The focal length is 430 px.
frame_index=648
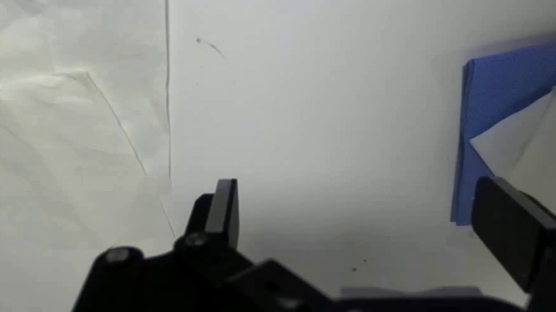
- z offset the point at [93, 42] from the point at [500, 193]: 153 millimeters
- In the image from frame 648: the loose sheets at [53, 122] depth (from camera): 342 millimeters
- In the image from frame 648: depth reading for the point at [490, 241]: 150 millimeters
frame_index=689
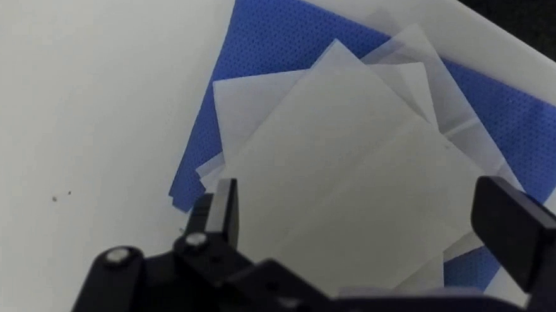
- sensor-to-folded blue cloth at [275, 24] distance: 298 millimeters
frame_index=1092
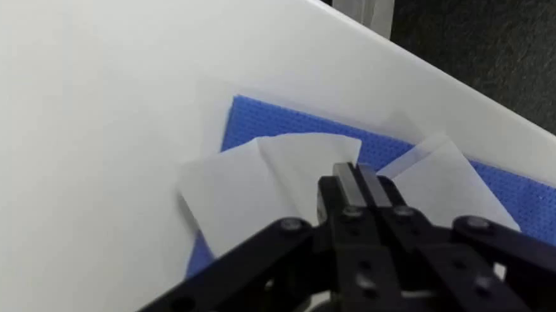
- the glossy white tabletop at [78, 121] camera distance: 267 millimeters
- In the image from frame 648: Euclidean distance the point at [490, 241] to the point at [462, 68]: 208 millimeters
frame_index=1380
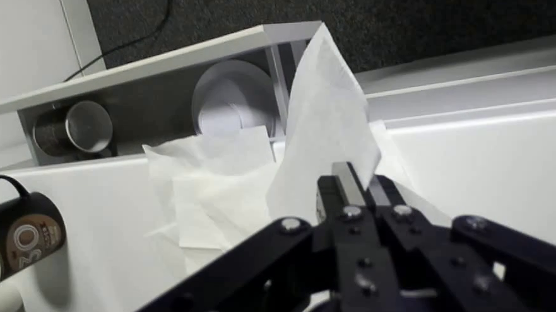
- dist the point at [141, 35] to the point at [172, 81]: 1030 millimeters
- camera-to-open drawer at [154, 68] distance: 506 millimeters
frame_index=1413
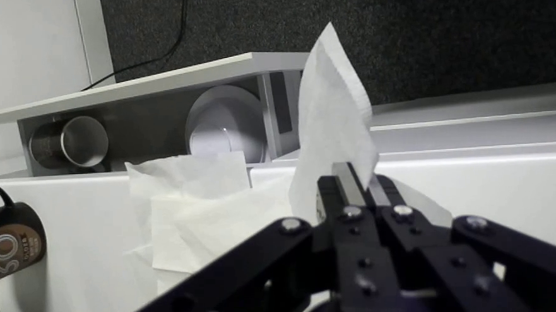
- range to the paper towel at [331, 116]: 180 millimeters
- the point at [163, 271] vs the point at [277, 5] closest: the point at [163, 271]
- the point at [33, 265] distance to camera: 576 millimeters
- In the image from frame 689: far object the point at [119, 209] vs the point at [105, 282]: the point at [119, 209]
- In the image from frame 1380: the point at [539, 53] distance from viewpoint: 621 millimeters
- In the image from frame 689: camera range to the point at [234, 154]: 331 millimeters
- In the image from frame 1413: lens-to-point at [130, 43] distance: 1663 millimeters
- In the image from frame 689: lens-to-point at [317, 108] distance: 307 millimeters
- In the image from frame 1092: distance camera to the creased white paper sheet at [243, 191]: 267 millimeters
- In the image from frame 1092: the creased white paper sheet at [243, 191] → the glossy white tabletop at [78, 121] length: 112 millimeters
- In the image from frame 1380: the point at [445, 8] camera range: 1094 millimeters
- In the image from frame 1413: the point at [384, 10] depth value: 1167 millimeters
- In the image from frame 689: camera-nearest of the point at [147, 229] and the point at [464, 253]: the point at [464, 253]
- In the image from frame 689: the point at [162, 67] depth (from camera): 332 millimeters
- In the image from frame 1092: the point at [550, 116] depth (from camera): 1169 millimeters
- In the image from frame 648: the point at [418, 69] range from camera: 323 millimeters
